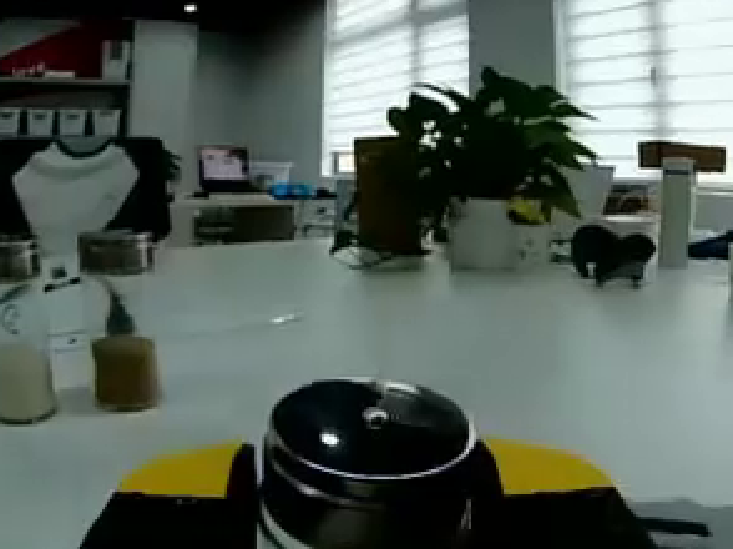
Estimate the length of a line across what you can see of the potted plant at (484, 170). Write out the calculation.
Actual size ≈ 29.7 cm
Endpoints: (418, 194), (573, 138)
Apparent size = √((573 − 418)² + (194 − 138)²) = 165 px
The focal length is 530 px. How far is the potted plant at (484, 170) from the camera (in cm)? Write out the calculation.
Distance = focal length × actual size / apparent size = 530 × 29.7 / 165 = 95.4 cm
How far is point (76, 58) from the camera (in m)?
4.52
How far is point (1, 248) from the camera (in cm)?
26.7
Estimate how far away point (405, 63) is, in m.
3.66
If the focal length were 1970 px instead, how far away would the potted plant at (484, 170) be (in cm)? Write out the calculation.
Distance = focal length × actual size / apparent size = 1970 × 29.7 / 165 = 354.6 cm
